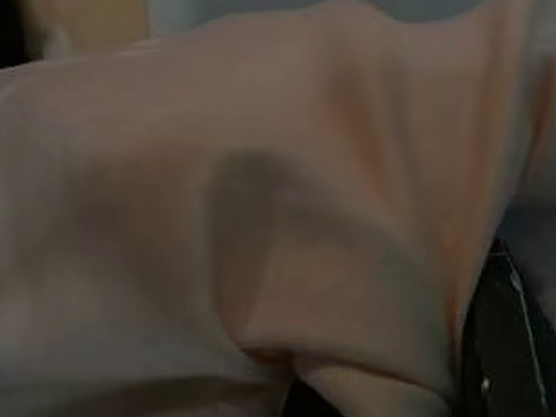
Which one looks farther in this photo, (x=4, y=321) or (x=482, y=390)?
(x=4, y=321)

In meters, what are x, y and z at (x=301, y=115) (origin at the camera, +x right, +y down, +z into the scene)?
(0.003, -0.011, 0.091)

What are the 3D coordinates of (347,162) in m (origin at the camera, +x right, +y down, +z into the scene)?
(0.008, -0.005, 0.085)

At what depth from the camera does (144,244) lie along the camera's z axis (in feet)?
0.307

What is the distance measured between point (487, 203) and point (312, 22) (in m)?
0.044

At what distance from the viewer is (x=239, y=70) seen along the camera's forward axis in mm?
105

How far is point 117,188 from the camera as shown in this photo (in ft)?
0.321

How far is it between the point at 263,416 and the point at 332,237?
24 mm

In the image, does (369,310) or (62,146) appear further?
(62,146)

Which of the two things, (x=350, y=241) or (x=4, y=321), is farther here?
(x=4, y=321)

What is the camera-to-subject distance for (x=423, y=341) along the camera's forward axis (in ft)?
0.244

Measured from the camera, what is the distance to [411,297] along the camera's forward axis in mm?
75

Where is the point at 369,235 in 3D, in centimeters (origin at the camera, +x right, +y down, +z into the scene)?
(1.0, 0.3, 7.7)

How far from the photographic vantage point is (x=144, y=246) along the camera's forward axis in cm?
9.4

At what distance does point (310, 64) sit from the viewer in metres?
0.101

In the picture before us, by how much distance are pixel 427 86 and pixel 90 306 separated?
0.170 ft

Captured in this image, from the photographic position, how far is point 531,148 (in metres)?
0.088

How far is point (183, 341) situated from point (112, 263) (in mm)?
15

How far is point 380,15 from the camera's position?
0.341 feet

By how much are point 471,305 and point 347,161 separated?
2.1 cm
